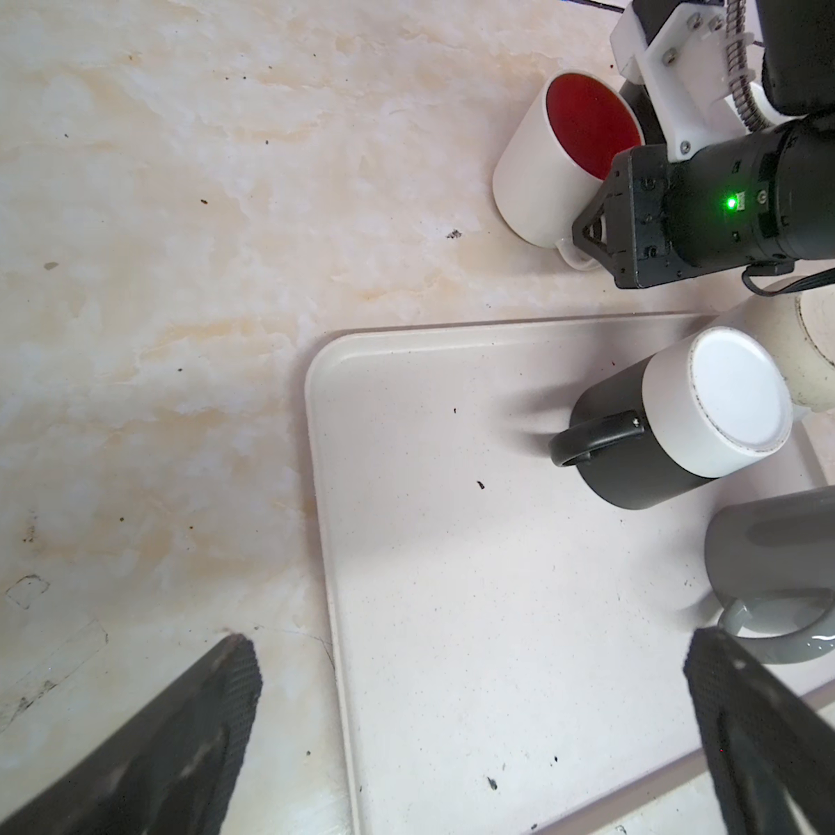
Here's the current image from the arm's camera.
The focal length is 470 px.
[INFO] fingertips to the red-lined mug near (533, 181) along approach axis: 291 mm.
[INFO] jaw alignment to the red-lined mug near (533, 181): Right by 48 mm, up by 67 mm.
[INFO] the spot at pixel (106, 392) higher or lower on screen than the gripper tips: Higher.
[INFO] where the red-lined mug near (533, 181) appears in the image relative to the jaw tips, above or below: Above.
